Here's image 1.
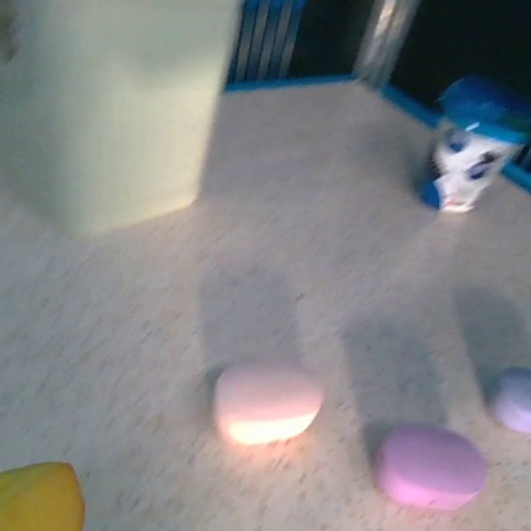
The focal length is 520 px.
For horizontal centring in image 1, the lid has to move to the left.
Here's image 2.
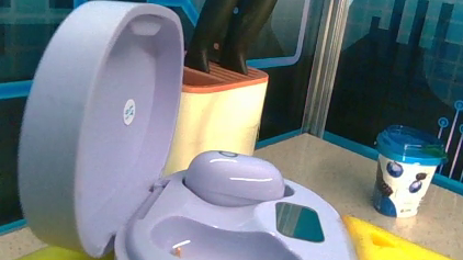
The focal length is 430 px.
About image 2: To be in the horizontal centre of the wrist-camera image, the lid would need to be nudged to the right.
